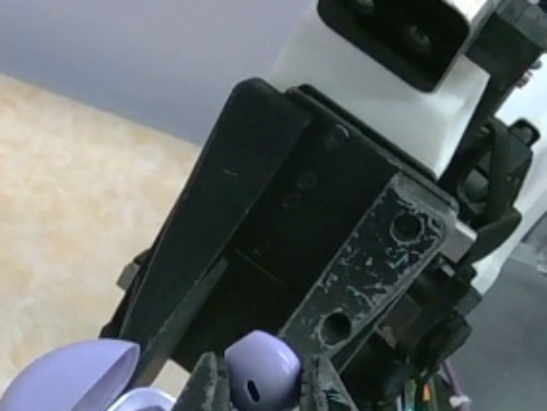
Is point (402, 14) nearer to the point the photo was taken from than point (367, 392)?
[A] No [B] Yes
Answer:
[B]
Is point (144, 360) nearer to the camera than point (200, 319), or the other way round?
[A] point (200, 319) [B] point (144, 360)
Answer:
[B]
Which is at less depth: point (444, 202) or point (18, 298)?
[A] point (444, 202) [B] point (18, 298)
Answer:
[A]
